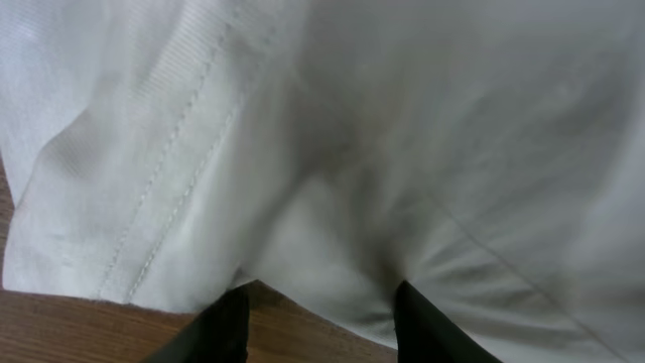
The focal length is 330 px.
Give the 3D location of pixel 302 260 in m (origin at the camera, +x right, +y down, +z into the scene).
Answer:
(-0.006, 0.022, 0.092)

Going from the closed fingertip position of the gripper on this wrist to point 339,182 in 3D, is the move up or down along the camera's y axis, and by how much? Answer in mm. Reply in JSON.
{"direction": "up", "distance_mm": 34}

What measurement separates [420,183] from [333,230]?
1.07 inches

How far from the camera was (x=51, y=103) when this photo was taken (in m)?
0.074

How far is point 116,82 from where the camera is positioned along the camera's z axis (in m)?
0.072

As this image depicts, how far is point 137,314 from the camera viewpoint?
101 millimetres

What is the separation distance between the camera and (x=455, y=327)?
67 mm

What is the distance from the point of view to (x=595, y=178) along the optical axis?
8.6 cm

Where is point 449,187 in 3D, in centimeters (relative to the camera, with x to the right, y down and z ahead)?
(3.5, 0.1, 8.9)

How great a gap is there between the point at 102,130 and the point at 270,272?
0.056m

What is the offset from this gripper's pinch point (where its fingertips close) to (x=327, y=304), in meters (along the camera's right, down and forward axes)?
(0.002, 0.003, 0.004)

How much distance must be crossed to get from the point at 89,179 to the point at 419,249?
9.0 cm

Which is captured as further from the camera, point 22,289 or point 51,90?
point 22,289

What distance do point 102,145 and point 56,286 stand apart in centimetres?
4.8

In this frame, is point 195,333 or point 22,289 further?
point 22,289

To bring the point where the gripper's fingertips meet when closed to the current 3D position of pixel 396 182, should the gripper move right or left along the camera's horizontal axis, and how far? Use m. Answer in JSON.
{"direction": "right", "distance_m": 0.021}

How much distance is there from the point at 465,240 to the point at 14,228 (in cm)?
12.1

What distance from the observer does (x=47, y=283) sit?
93mm

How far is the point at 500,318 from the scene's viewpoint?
10.5 centimetres

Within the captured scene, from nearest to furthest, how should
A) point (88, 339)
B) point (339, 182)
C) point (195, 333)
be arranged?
point (195, 333) → point (339, 182) → point (88, 339)

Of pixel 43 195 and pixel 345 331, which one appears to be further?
pixel 345 331

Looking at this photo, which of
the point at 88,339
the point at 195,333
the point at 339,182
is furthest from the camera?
the point at 88,339

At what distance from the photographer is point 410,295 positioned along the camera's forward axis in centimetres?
8.2

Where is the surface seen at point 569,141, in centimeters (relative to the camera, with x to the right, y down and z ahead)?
(6.3, -1.0, 8.3)

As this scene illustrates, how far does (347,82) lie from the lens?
0.246ft

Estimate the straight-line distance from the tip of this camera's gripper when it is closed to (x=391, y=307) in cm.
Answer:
2.3

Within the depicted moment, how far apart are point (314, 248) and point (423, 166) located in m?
0.037
